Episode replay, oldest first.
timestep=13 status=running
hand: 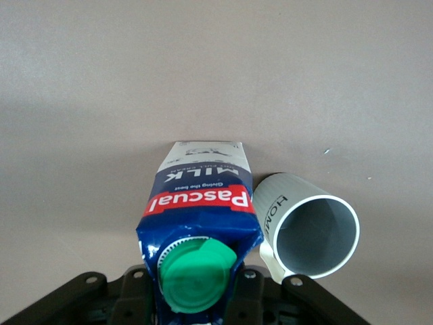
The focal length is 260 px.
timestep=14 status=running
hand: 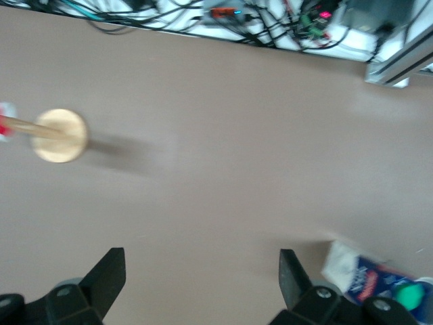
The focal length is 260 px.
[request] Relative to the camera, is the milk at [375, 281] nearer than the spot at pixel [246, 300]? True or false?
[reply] True
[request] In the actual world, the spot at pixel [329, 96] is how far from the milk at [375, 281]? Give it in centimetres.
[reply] roughly 37.2 cm
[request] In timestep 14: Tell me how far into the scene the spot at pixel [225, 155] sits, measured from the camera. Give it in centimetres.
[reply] About 57.6 cm from the camera.
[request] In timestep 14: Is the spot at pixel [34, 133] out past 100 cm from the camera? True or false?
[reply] False
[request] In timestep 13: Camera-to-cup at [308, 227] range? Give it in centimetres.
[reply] About 29.7 cm.
